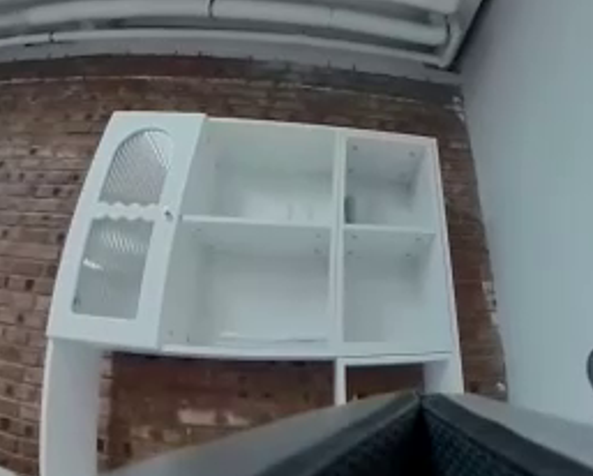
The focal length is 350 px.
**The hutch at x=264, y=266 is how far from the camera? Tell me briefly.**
Measured from the camera, the hutch at x=264, y=266 is 1.129 meters away.

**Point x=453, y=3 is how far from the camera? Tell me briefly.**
Measured from the camera, point x=453, y=3 is 1.124 meters away.

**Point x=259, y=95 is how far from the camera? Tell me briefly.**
Measured from the camera, point x=259, y=95 is 1.494 meters away.

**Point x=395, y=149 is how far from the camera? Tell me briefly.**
Measured from the camera, point x=395, y=149 is 1.050 meters away.

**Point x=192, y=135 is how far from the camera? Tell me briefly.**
Measured from the camera, point x=192, y=135 is 1.010 meters away.

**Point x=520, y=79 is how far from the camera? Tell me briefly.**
Measured from the camera, point x=520, y=79 is 1.016 meters away.

